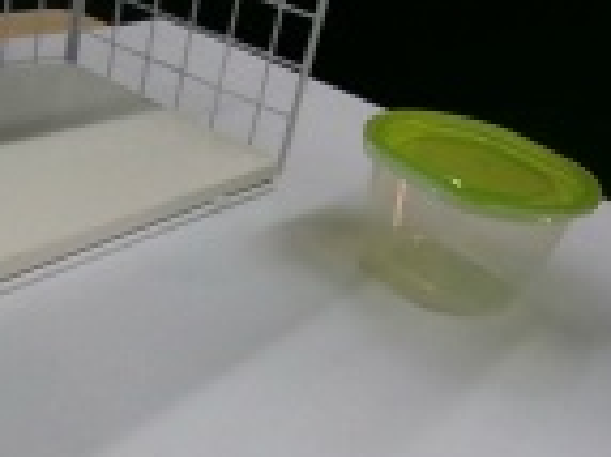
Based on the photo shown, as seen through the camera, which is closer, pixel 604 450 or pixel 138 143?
pixel 604 450

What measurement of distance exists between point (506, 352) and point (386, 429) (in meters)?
0.096

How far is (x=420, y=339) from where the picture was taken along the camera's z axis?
0.393 m

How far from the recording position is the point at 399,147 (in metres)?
0.437

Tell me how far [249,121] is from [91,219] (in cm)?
21.0

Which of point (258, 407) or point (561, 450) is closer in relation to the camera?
point (258, 407)

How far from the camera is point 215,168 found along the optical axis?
1.511 ft

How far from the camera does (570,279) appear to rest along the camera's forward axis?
0.490 metres

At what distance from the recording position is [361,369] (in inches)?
14.05

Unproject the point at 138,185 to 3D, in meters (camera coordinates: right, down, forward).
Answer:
(-0.076, -0.019, 0.420)

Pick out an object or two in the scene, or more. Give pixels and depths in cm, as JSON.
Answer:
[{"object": "tub", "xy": [480, 198], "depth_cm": 38.7}]

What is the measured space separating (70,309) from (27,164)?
0.313 ft

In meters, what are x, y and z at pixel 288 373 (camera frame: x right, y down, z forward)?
(-0.007, 0.054, 0.341)

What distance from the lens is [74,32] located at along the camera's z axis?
55.6cm

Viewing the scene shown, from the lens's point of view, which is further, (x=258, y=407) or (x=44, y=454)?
(x=258, y=407)

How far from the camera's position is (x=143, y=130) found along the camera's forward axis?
48.0 cm

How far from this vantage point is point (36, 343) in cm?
31.4

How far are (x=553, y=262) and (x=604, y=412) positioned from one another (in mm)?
138
